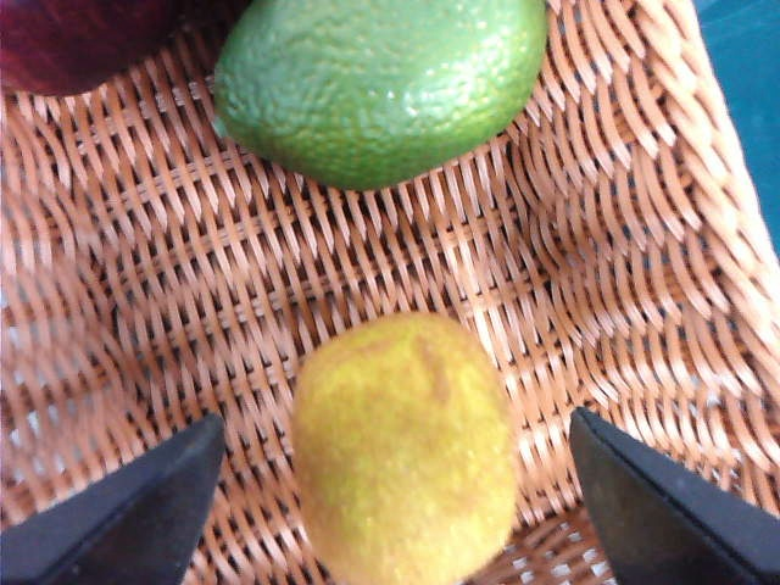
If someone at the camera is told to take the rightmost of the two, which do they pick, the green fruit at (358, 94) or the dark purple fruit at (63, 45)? the green fruit
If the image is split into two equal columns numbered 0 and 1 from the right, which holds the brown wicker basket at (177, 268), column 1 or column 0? column 1
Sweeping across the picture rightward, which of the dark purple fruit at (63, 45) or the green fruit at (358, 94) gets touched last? the green fruit
